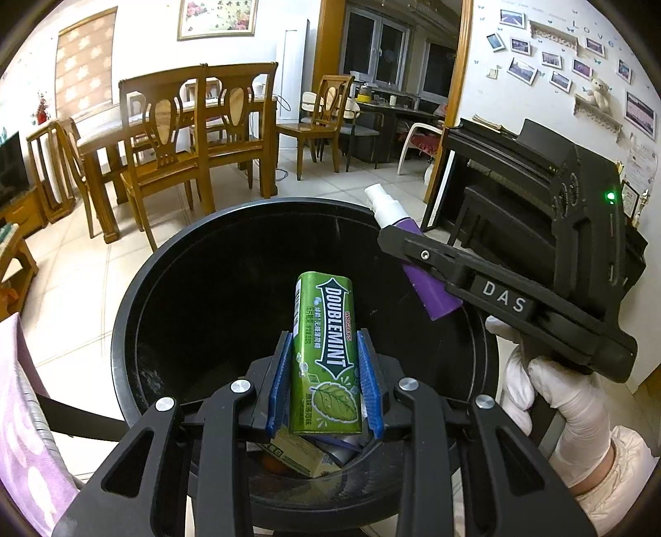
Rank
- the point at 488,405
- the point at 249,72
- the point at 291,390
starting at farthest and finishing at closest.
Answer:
the point at 249,72 > the point at 291,390 > the point at 488,405

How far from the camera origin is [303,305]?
0.411 ft

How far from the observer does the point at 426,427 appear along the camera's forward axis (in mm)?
58

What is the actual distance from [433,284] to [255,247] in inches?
7.21

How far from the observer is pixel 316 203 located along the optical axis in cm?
26.8

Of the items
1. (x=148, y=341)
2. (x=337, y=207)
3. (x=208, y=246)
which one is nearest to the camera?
(x=148, y=341)

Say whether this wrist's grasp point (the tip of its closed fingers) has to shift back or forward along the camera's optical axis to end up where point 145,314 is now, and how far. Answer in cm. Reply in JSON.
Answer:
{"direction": "forward", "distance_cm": 3.0}

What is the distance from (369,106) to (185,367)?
2.932 m

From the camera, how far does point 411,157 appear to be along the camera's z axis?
322.2 cm

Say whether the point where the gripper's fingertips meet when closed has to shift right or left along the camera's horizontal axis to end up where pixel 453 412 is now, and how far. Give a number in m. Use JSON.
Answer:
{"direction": "right", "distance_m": 0.044}

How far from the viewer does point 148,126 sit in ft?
2.701

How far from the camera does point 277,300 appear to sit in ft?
0.964

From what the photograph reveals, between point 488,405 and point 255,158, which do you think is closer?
point 488,405

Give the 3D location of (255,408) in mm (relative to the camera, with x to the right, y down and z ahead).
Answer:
(-22, 42, 73)

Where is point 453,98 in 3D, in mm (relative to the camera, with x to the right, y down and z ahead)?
(963, -1348, 1387)

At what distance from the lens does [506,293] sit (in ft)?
0.306

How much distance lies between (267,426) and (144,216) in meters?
1.432

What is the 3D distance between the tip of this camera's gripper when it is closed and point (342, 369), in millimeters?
25

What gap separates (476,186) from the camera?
120.4 cm

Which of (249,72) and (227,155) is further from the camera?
(227,155)

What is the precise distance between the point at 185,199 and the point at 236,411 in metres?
2.179

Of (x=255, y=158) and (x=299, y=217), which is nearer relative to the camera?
(x=299, y=217)

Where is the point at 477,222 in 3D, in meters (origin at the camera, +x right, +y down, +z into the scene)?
(0.975, -0.360, 1.404)

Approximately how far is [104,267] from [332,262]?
1633 mm

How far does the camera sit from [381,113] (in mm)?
2418

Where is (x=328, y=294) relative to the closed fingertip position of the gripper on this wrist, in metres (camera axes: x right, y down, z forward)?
(0.002, -0.026, -0.001)

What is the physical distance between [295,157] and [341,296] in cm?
296.2
